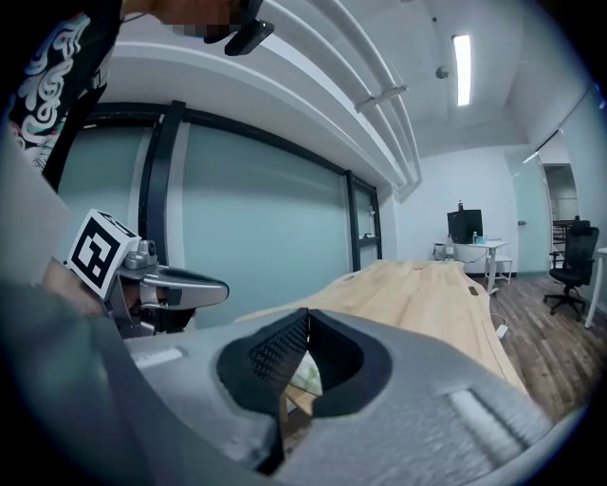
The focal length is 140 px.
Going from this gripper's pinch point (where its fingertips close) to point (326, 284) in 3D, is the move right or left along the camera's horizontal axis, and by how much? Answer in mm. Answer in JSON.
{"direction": "right", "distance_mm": 201}

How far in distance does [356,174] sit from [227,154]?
147.3 centimetres

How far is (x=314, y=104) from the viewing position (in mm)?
797

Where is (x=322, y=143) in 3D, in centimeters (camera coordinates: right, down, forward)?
(13.3, -75.8, 104.2)

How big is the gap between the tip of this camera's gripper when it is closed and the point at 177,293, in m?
0.129

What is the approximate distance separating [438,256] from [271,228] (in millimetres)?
2860

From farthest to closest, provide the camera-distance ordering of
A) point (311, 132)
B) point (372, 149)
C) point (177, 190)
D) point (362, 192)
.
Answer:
point (362, 192) → point (372, 149) → point (311, 132) → point (177, 190)

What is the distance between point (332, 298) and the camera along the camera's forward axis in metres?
0.605

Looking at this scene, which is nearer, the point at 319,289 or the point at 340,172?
the point at 319,289

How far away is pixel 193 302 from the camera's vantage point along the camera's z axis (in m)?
0.129

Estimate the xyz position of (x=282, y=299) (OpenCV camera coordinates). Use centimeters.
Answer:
(-17.4, 44.6, 97.3)

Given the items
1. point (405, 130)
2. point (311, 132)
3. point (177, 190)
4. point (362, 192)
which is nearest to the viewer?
point (177, 190)

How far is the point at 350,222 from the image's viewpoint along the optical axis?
158.7 centimetres

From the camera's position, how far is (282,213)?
1.006 meters

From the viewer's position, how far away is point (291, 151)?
1043mm

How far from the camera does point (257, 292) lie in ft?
2.788

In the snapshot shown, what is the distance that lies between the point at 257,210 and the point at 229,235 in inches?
9.33

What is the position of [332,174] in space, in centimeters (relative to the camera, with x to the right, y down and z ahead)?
(27.8, -67.8, 145.8)

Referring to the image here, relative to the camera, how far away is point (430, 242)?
2272 millimetres

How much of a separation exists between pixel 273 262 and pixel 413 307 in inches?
31.71

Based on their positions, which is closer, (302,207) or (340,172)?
(302,207)

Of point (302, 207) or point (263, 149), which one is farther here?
point (302, 207)

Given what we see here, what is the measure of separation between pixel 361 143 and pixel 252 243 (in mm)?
1393

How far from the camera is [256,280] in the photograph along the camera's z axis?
85.1 cm

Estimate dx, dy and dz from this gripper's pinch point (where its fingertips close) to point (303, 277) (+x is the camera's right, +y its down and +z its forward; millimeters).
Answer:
(-21, 270, 1017)

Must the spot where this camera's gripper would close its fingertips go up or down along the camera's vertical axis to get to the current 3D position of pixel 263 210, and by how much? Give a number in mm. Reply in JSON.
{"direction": "up", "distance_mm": 229}

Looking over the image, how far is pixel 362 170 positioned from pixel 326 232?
2.974 ft
